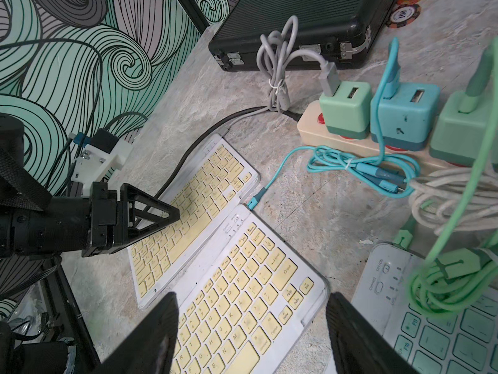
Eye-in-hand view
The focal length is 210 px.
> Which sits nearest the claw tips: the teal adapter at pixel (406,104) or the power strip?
The teal adapter.
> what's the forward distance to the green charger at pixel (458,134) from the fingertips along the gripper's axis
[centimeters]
7.8 cm.
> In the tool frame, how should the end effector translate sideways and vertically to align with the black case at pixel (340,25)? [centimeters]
10.8 cm right, 13.6 cm up.
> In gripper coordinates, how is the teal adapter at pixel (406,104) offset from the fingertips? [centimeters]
11.5 cm right, 6.8 cm up, 10.1 cm forward.
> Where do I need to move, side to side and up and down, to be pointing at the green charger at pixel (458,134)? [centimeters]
13.9 cm right, 5.3 cm up.
